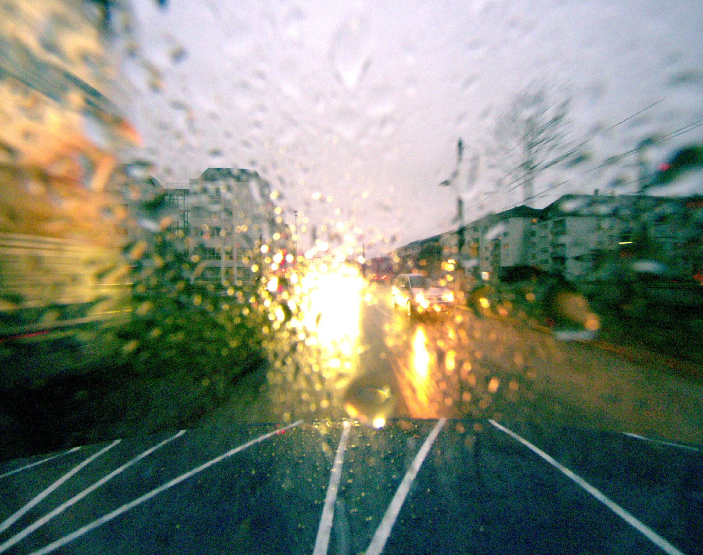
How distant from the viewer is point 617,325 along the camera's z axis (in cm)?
808

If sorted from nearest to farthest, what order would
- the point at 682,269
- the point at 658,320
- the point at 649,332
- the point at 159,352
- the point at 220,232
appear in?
the point at 159,352
the point at 649,332
the point at 658,320
the point at 220,232
the point at 682,269

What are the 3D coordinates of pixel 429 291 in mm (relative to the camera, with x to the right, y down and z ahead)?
(3066, 580, 11052)

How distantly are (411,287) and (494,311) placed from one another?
3.32 meters

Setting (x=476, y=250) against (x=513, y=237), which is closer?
(x=513, y=237)

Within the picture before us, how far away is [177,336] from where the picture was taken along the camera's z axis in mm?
6774

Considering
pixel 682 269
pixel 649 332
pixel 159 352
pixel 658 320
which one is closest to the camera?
pixel 159 352

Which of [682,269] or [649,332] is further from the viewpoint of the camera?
[682,269]

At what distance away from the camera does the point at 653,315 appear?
32.9 ft

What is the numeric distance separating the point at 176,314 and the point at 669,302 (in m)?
22.8

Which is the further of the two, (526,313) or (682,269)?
(682,269)

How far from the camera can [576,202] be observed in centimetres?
6193

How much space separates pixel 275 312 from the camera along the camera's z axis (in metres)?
11.5

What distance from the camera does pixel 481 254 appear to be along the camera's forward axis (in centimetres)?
7479

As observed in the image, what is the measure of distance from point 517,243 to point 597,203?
19.1 metres

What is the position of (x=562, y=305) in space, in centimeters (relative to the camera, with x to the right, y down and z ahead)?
(1027, 137, 1365)

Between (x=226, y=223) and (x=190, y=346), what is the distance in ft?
161

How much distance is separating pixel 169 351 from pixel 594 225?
76790 millimetres

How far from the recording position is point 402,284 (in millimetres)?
12127

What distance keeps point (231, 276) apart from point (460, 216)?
4503 cm

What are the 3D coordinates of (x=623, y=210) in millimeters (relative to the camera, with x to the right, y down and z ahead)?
(58009, -14390, 60039)

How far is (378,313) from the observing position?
474 inches

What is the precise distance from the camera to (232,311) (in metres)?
11.9
